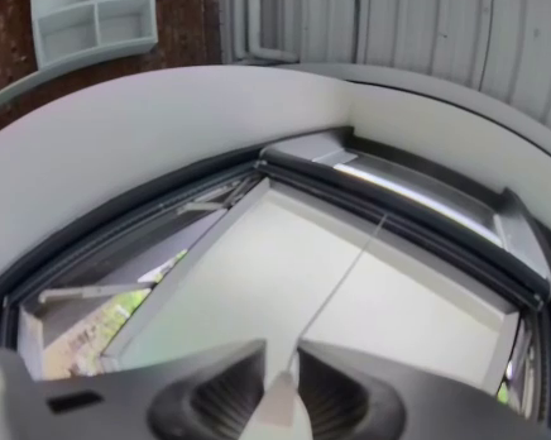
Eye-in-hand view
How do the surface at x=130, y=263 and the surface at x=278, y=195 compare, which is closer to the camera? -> The surface at x=130, y=263
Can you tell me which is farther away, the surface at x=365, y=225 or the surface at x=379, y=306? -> The surface at x=365, y=225
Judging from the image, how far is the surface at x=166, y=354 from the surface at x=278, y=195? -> 573 millimetres
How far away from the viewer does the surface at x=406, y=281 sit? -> 370 millimetres
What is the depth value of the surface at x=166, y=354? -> 376 millimetres
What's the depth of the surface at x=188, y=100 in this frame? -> 424 millimetres
